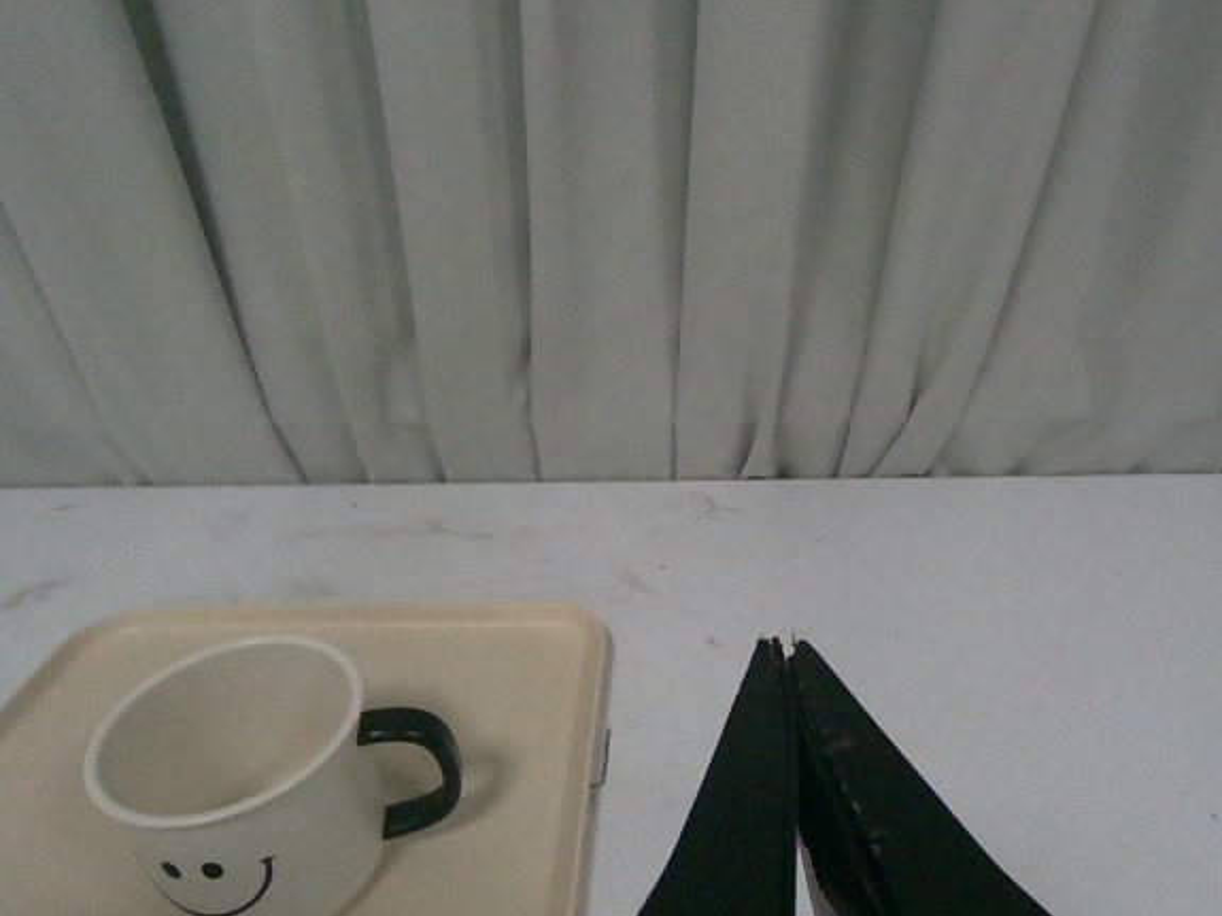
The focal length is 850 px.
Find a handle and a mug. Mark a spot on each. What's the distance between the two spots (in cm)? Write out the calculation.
Handle: at (417, 727), depth ≈ 33.7 cm
Mug: at (234, 766), depth ≈ 38.2 cm
Offset across the image ≈ 10.3 cm
Depth offset = 38.2 - 33.7 = 4.5 cm
Distance = √(offset across the image² + depth offset²) = √(10.3² + 4.5²) = 11.2 cm
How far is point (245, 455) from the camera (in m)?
0.620
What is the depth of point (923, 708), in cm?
45.1
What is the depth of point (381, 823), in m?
0.357
